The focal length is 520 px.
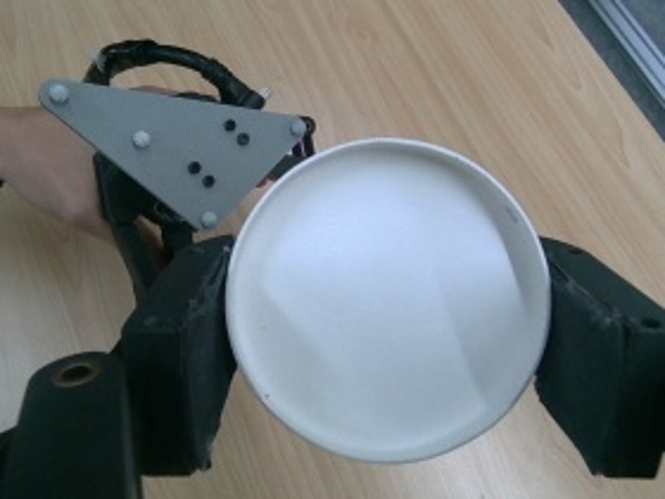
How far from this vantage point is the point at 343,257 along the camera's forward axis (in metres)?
0.090

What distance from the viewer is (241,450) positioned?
1.146 ft

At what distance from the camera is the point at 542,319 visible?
3.39 inches

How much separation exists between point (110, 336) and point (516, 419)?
0.295 meters

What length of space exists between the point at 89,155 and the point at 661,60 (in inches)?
54.92

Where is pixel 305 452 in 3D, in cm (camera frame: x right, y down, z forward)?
(-1.8, 13.8, 35.1)

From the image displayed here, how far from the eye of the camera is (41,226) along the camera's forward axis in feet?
1.294

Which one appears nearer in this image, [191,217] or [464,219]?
[464,219]

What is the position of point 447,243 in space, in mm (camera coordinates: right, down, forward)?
(20, -1, 90)

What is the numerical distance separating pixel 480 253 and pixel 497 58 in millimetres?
441

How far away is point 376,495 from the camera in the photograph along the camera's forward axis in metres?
0.345

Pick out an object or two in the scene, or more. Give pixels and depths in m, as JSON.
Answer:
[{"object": "grey three-cornered plate", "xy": [174, 150], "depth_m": 0.180}]

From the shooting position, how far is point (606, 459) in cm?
7.6

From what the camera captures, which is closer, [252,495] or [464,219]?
[464,219]

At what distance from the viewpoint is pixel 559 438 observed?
364 millimetres

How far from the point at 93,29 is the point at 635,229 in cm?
50.0

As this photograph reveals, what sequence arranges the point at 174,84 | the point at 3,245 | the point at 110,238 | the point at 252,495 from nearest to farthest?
the point at 110,238 < the point at 252,495 < the point at 3,245 < the point at 174,84

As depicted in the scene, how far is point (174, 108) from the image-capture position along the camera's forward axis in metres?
0.178
